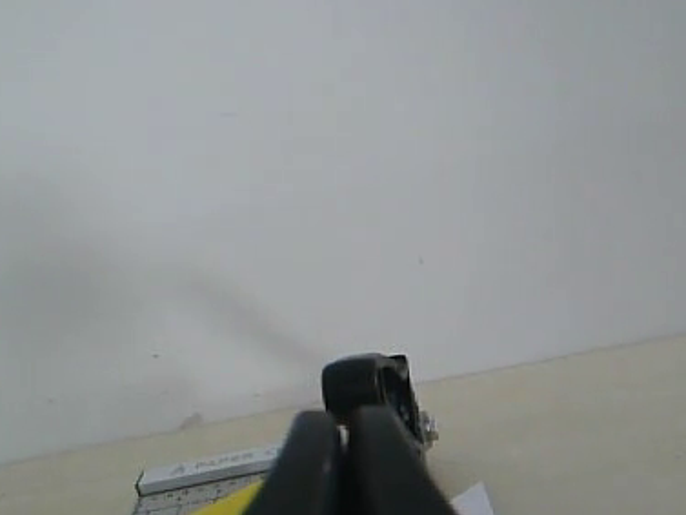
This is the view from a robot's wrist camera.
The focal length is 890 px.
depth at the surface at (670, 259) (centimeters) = 67
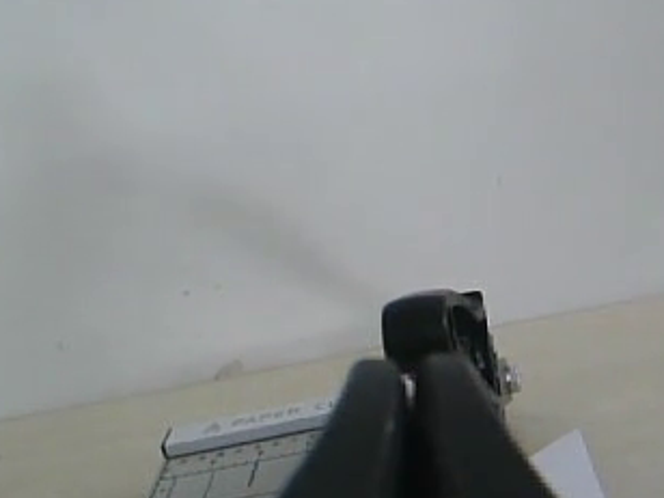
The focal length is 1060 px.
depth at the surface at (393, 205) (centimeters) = 70
